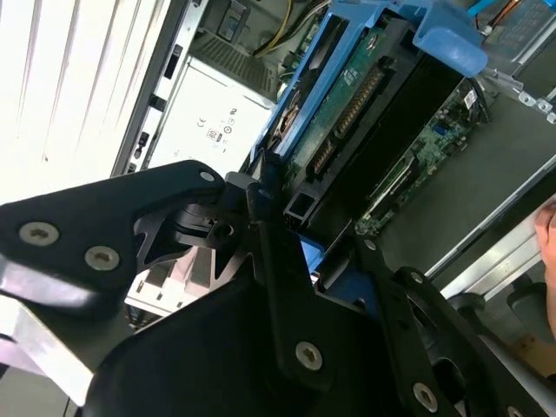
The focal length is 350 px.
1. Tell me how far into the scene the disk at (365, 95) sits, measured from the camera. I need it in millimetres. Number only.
106
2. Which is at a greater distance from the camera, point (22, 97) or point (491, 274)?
point (491, 274)
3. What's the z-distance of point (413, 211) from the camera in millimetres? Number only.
474
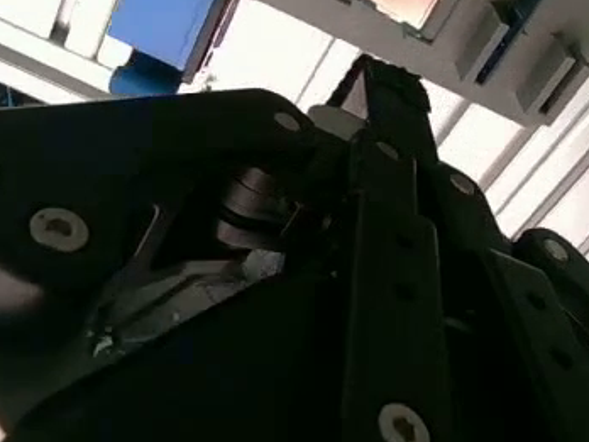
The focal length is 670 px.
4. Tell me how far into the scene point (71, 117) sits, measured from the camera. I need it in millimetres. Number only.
91
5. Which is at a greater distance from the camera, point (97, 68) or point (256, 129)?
point (97, 68)
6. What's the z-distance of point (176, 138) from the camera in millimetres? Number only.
97
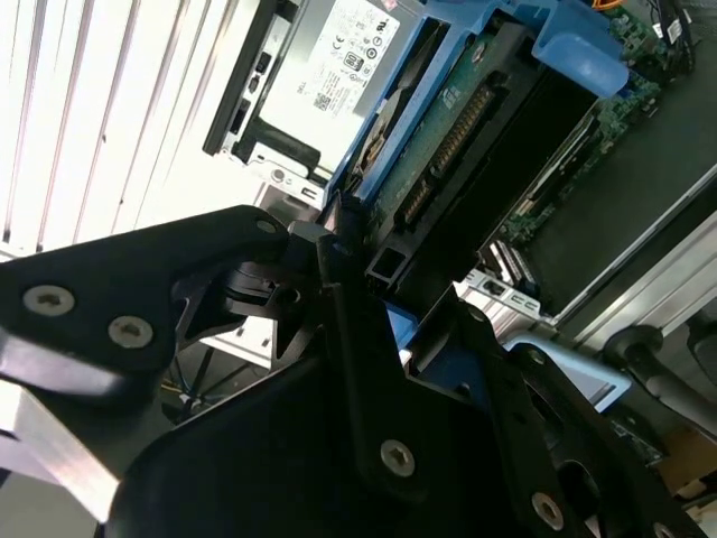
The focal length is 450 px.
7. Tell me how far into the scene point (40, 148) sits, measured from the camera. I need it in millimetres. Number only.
499
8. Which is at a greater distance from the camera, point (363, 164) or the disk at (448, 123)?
point (363, 164)
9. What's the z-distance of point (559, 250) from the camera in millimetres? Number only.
465
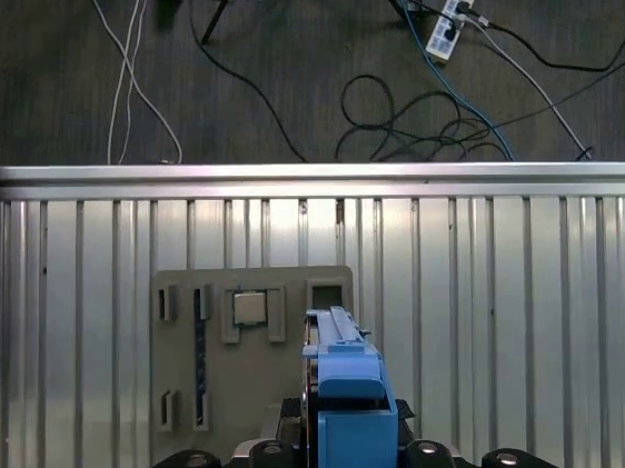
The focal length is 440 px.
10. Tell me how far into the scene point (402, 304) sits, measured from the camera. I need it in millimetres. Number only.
468
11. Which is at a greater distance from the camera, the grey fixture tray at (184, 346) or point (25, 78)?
point (25, 78)
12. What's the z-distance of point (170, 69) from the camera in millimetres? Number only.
1356
